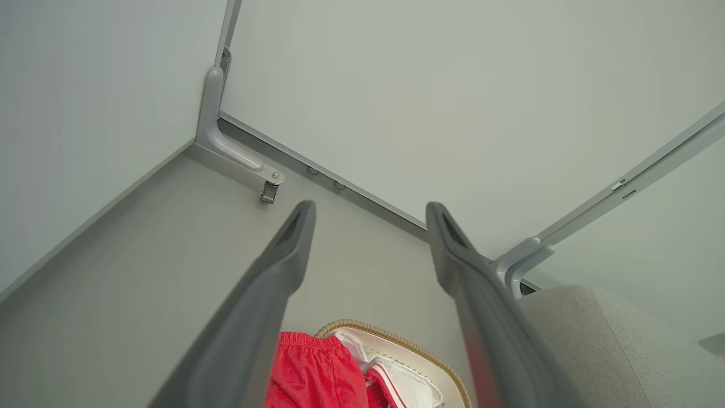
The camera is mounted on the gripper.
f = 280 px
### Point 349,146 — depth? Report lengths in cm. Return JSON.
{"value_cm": 71.4}

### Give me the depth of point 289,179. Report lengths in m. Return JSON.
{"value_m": 0.784}

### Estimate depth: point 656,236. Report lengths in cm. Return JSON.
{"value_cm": 75.6}

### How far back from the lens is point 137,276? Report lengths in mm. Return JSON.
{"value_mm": 457}

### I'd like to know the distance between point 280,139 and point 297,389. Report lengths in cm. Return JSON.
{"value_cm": 57.5}

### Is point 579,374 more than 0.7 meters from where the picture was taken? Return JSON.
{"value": false}

